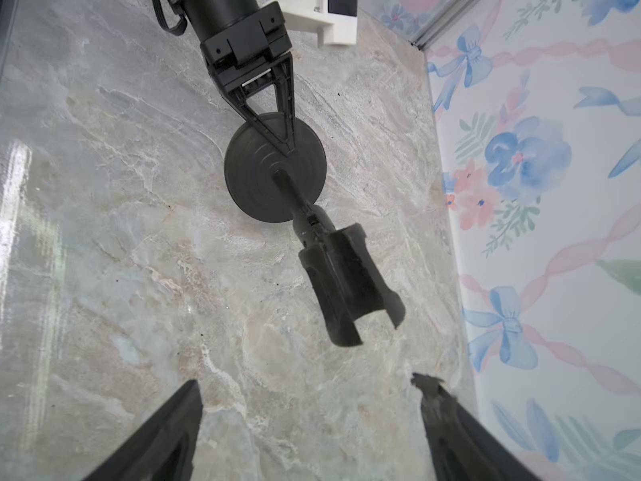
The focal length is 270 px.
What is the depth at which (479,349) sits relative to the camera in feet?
1.92

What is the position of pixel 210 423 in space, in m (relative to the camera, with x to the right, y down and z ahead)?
(-0.120, 0.186, 0.290)

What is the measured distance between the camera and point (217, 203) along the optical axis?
337 millimetres

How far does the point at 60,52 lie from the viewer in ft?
0.91

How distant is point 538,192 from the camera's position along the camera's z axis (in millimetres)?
516

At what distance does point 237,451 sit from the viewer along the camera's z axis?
11.80 inches

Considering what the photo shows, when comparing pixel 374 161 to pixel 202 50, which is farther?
pixel 374 161

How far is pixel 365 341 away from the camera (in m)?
0.43

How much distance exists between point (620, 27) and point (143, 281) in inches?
30.37

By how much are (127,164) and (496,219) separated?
647 millimetres

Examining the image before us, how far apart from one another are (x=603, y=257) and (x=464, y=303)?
0.796 ft

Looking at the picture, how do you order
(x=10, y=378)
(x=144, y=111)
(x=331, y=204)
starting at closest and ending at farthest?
(x=10, y=378), (x=144, y=111), (x=331, y=204)

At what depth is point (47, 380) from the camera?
22.8 cm

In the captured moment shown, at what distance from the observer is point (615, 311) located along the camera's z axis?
1.401ft

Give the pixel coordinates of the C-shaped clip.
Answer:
(349, 287)

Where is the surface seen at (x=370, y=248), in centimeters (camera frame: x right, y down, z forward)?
(8.6, 1.3, 46.8)

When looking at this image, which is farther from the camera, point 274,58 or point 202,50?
point 274,58

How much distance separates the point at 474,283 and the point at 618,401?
0.26 meters
